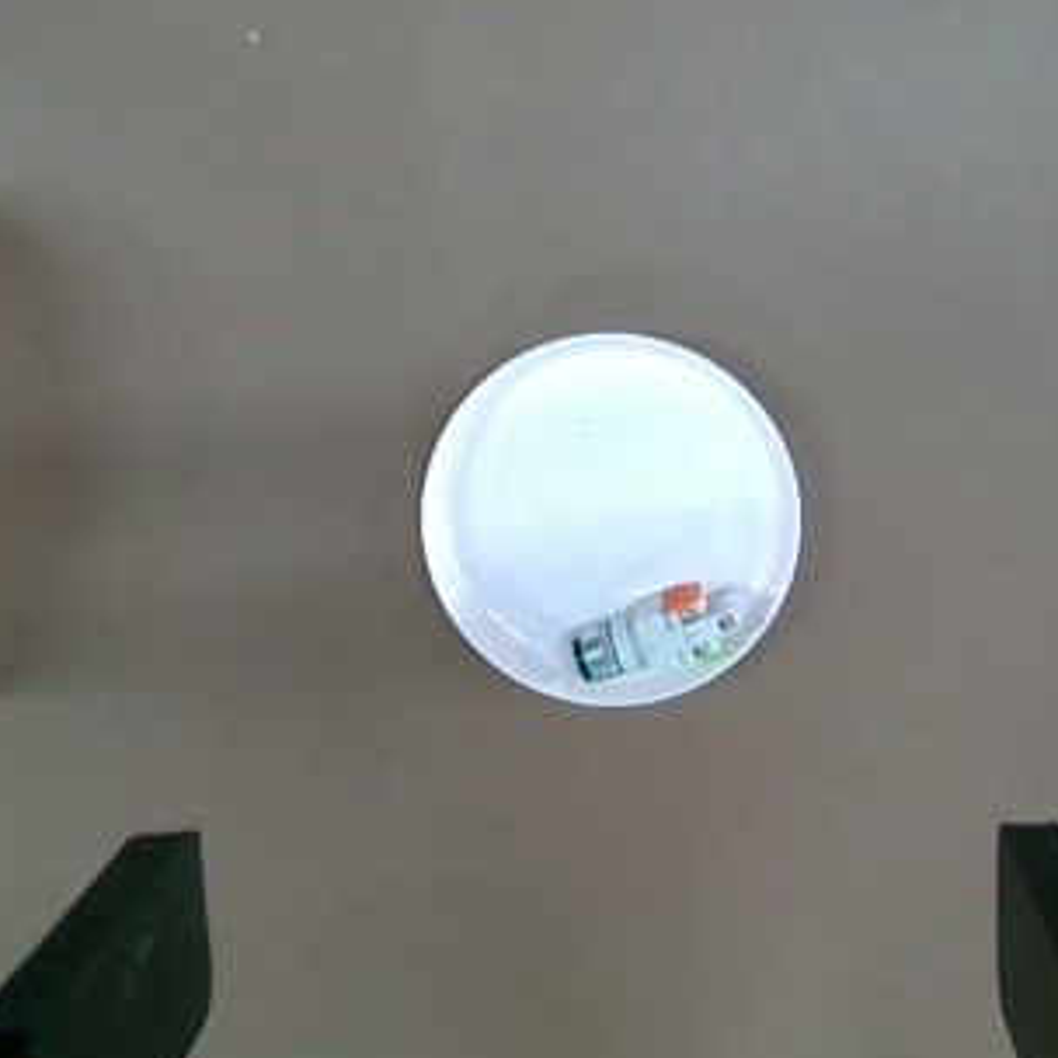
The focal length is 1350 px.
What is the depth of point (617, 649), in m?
0.65
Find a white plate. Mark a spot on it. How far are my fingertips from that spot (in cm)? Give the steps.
Where the fingertips would meet: pixel (601, 854), depth ≈ 16.4 cm
White plate: pixel (607, 471), depth ≈ 66.7 cm
Forward = object depth − fingertip depth = 66.7 − 16.4 = 50.3 cm
Right of the fingertips ≈ -3.0 cm
Down from the fingertips ≈ -0.7 cm
Distance = √(forward² + right² + down²) = √(50.3² + (-3.0)² + (-0.7)²) = 50.4 cm
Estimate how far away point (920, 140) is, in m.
0.65
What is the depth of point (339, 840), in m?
0.69
